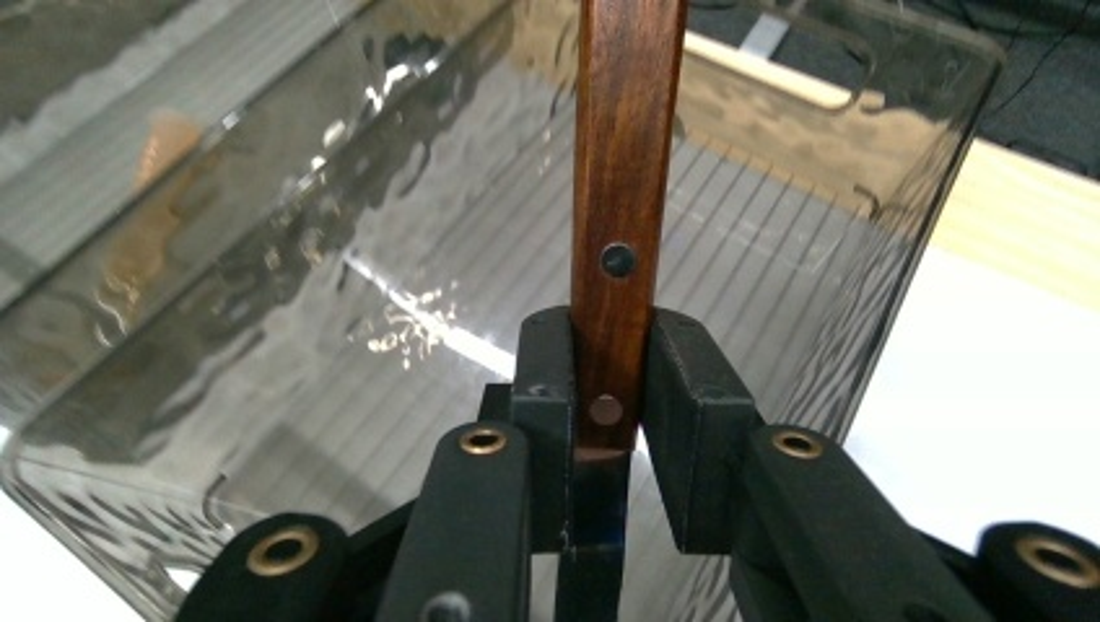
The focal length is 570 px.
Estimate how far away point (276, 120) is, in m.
0.18
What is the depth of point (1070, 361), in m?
0.21
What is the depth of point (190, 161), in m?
0.16
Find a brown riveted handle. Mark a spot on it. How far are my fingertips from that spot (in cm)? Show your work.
Where the fingertips would meet: at (594, 343), depth ≈ 11.2 cm
Brown riveted handle: at (631, 29), depth ≈ 7.2 cm
Ahead = object depth - fingertip depth = 7.2 - 11.2 = -4.0 cm
Right of the fingertips ≈ 0.2 cm
Down from the fingertips ≈ -4.3 cm
Straight-line distance = sqrt(ahead^2 + right^2 + down^2) = sqrt((-4.0)^2 + 0.2^2 + (-4.3)^2) = 5.9 cm
